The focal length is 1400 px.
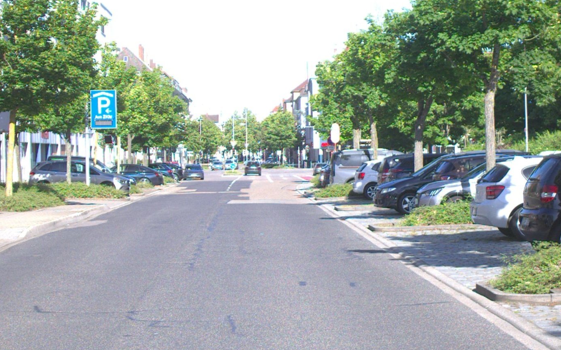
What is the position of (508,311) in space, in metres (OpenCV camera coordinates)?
(2.23, 1.33, 13.64)

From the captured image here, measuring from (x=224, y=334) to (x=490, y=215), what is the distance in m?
13.3

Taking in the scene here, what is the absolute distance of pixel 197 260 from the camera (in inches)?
796

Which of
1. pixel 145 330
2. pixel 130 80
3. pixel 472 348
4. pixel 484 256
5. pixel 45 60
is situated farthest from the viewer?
pixel 130 80

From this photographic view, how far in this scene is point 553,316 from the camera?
12803 mm

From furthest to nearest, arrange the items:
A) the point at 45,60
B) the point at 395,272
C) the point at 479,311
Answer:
the point at 45,60
the point at 395,272
the point at 479,311

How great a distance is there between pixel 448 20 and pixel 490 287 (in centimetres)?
1435

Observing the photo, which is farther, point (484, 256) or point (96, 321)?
point (484, 256)

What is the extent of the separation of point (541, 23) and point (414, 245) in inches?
310

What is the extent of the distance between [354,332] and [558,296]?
2.95 meters

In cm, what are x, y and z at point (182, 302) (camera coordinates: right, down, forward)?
(-102, 132, 1452)

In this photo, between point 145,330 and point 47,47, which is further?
point 47,47

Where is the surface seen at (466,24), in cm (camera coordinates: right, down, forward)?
(379, -304, 2852)

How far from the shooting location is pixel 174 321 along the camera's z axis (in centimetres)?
1281

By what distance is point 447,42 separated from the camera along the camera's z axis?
29.2m

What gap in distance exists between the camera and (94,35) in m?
40.9

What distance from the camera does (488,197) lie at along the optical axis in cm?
2511

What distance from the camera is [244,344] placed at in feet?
36.9

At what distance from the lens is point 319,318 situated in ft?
42.5

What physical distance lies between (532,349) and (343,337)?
1615mm

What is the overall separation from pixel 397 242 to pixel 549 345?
506 inches

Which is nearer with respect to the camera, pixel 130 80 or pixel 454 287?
pixel 454 287

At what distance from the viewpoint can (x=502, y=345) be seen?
440 inches
